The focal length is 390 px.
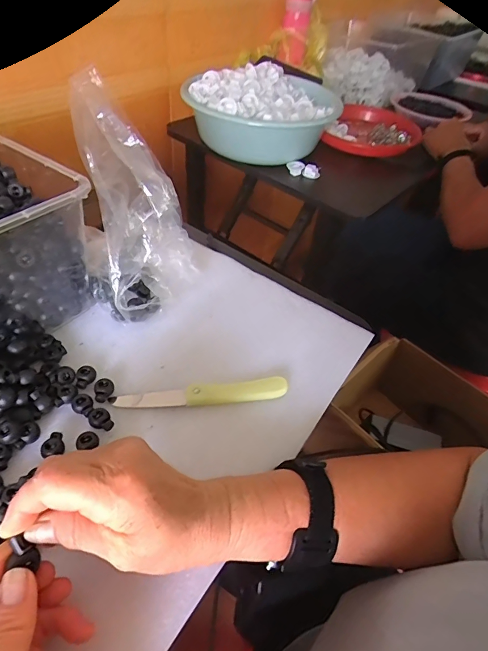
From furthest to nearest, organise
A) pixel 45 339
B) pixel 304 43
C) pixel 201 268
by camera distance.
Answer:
pixel 304 43 > pixel 201 268 > pixel 45 339

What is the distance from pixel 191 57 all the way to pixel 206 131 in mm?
178

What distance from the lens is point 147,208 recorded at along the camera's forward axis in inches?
14.71

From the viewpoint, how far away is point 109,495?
0.21 m

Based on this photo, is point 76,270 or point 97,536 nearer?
point 97,536

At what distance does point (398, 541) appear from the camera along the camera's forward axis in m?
0.29

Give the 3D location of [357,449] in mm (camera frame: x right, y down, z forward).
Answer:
(163, 178, 566)

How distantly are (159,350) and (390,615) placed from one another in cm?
29.1

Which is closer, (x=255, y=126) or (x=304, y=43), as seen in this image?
(x=255, y=126)

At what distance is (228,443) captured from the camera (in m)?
0.36

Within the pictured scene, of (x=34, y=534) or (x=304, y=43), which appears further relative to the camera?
(x=304, y=43)

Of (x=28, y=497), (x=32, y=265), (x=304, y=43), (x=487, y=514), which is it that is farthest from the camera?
(x=304, y=43)

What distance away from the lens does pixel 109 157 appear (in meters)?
0.36

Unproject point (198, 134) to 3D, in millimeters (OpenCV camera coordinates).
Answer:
(-89, -372, 767)

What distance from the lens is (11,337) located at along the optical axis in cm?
37.3

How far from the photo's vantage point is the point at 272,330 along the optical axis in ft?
1.44

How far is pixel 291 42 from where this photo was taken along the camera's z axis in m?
0.91

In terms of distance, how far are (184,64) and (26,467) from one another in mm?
790

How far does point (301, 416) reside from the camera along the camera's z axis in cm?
37.3

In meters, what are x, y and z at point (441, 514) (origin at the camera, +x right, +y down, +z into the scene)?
(0.149, 0.142, 0.297)

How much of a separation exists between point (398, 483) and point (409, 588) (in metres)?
0.07

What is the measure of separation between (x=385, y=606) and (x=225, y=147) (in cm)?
72.1

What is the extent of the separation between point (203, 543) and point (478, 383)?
866mm
